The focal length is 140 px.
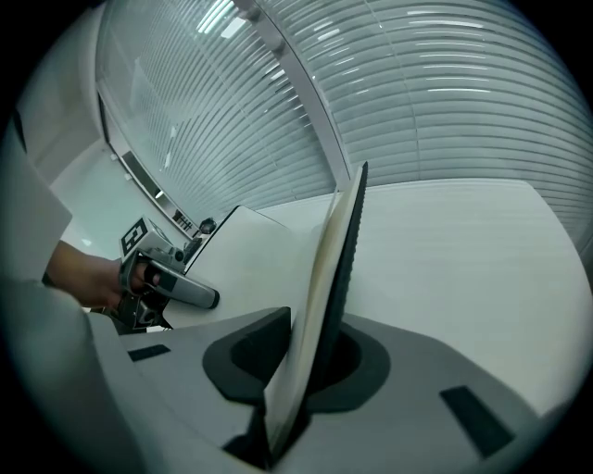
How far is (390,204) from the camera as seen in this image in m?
0.224

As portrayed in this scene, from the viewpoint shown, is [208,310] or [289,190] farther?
[289,190]

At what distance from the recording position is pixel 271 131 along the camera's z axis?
0.303m

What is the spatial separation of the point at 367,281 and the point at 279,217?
28.1cm

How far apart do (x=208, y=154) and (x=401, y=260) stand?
624 mm

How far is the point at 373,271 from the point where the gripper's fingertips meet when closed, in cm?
11.8

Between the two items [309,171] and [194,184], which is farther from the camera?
[194,184]

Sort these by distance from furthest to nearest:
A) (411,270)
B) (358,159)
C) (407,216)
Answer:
(358,159) > (407,216) > (411,270)

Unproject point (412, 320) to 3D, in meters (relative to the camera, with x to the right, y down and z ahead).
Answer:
(0.115, 0.086, 0.104)

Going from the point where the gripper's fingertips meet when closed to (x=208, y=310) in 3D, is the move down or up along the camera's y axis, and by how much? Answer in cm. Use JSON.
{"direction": "down", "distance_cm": 4.1}

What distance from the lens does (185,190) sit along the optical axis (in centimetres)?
66.9

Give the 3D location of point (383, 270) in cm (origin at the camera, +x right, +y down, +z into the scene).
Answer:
(10.7, 4.4, 15.7)

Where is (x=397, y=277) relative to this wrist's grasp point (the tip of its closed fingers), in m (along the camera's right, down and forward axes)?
(0.125, -0.003, 0.036)

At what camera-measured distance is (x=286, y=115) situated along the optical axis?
260mm

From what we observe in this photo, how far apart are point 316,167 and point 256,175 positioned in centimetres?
20.5

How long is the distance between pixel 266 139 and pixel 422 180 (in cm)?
39.6

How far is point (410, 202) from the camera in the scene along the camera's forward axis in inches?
8.02

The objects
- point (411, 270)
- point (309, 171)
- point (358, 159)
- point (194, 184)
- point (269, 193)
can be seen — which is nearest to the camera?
point (411, 270)

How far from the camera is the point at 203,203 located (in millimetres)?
692

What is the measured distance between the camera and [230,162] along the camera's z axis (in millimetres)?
419

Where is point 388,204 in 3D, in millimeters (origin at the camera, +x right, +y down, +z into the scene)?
(166, -58, 226)

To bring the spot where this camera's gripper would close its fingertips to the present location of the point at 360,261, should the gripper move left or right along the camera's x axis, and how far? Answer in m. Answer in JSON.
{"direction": "right", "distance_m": 0.094}

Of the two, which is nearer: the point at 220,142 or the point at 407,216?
the point at 407,216

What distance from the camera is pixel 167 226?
5.122ft

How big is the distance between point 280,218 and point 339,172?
0.187 m

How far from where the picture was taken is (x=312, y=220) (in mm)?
294

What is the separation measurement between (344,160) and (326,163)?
5.5 centimetres
